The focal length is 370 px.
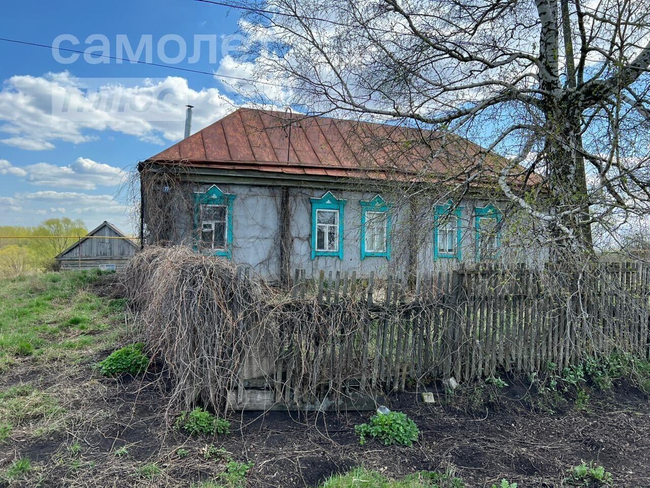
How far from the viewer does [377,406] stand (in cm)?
403

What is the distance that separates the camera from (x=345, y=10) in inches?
248

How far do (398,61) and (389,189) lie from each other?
6.89 feet

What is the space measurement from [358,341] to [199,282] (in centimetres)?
183

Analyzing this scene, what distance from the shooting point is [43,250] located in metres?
18.0

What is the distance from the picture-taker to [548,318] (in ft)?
16.1

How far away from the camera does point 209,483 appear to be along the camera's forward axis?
284cm

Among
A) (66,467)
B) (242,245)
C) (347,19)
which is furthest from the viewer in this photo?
(242,245)

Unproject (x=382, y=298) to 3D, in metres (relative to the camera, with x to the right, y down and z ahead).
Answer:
(0.67, 0.63, 4.29)

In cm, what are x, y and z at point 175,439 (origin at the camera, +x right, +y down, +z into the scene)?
(-138, 180, 338)

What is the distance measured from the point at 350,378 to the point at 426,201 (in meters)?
2.99

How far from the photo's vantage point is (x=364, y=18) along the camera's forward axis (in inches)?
247

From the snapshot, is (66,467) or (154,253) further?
(154,253)

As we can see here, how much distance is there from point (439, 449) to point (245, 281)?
248 centimetres

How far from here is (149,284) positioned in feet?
19.3

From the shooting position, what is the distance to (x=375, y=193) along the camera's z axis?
8.23m

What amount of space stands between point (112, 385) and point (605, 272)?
6475 mm

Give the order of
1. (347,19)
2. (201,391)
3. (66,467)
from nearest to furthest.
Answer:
(66,467)
(201,391)
(347,19)

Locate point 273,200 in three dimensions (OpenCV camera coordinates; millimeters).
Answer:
(-1582, -1349, 11289)

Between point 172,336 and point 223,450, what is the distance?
4.15 feet

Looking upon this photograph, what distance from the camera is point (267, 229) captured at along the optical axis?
11242 millimetres

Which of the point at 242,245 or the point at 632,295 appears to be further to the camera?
the point at 242,245

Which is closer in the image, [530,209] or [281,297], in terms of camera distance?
[281,297]
